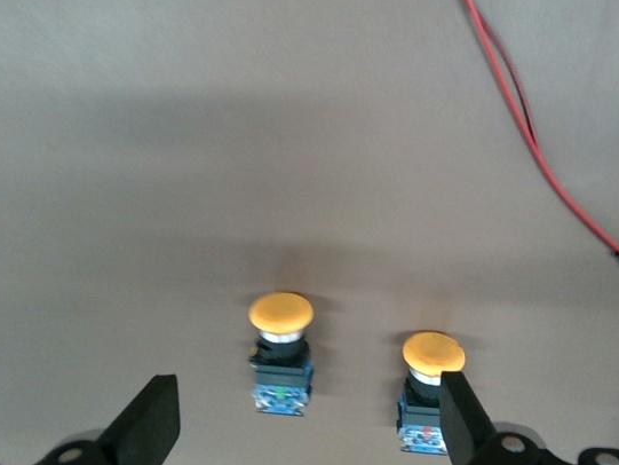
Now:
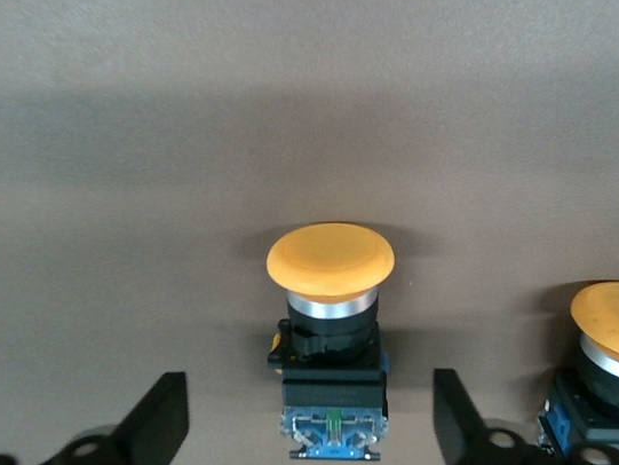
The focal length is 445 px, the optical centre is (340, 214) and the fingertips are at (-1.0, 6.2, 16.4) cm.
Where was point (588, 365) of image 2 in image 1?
[410, 374]
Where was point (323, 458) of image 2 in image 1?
[274, 413]
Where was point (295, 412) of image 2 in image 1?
[261, 387]
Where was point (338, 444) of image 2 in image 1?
[282, 406]
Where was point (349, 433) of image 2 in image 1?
[288, 400]
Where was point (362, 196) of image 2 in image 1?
[302, 281]
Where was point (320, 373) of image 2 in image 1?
[274, 368]
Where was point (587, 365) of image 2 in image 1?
[410, 374]
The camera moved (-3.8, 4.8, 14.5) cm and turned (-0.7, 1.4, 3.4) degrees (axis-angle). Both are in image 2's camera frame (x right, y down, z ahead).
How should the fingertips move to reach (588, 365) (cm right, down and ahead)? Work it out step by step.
Same point in image 1: (410, 374)
Lens distortion: small
Without the rotation = (410, 374) rotated by (0.7, -1.4, -3.4) degrees = (408, 363)
Parallax in x = 408 - 588 = -180 px
Pixels from centre = 408 - 340 = 68 px
Depth = (focal length · move right - pixels from centre · move ahead) / parallax = (445 · (-3.8) - 68 · 14.5) / (-180) = (-1691 - 986) / (-180) = -2677 / (-180) = 14.9 cm
Right of the camera = (x - centre x) · depth / focal length = (588 - 340) · 14.9 / 445 = 8.3 cm
Down from the camera = (y - centre y) · depth / focal length = (365 - 214) · 14.9 / 445 = 5.1 cm
Offset = (right, down, depth) - fingertips = (8.3, 5.1, 14.9) - (-1.0, 6.2, 16.4) = (9.3, -1.1, -1.5) cm
If I closed now, would that point be between the fingertips? no
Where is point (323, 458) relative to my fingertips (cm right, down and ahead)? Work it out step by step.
Same point in image 1: (274, 413)
Lens distortion: small
Without the rotation = (274, 413) rotated by (0.7, -1.4, -3.4) degrees = (275, 411)
Parallax in x = 275 - 323 = -48 px
Pixels from centre = 275 - 340 = -65 px
Depth = (focal length · move right - pixels from centre · move ahead) / parallax = (445 · (-3.8) - (-65) · 14.5) / (-48) = (-1691 - (-942.5)) / (-48) = -748.5 / (-48) = 15.6 cm
Right of the camera = (x - centre x) · depth / focal length = (323 - 340) · 15.6 / 445 = -0.6 cm
Down from the camera = (y - centre y) · depth / focal length = (458 - 214) · 15.6 / 445 = 8.6 cm
Offset = (right, down, depth) - fingertips = (-0.6, 8.6, 15.6) - (-1.0, 6.2, 16.4) = (0.4, 2.4, -0.8) cm
If I closed now, would that point be between the fingertips? no
